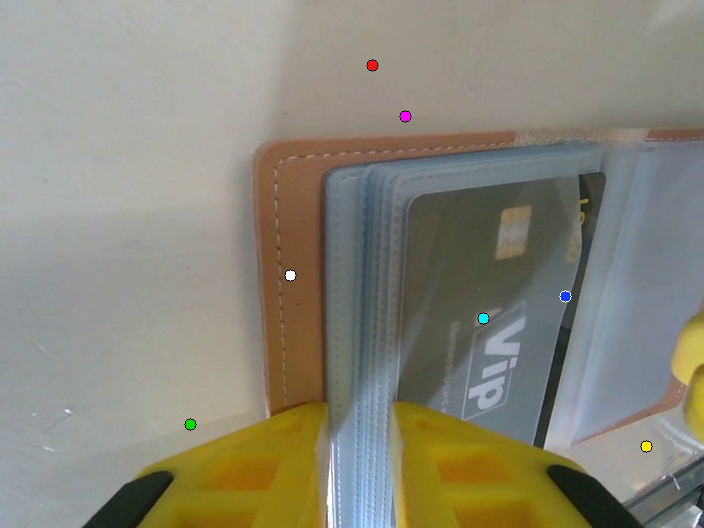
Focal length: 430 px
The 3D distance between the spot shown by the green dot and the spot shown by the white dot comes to 3.7 cm.
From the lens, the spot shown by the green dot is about 8.6 cm away.
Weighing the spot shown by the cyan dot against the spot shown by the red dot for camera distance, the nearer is the spot shown by the red dot.
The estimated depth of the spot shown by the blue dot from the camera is 11.4 cm.
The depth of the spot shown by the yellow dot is 20.5 cm.
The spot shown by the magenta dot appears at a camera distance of 8.3 cm.
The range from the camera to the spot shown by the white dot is 7.8 cm.
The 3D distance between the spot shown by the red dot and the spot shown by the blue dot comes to 7.8 cm.
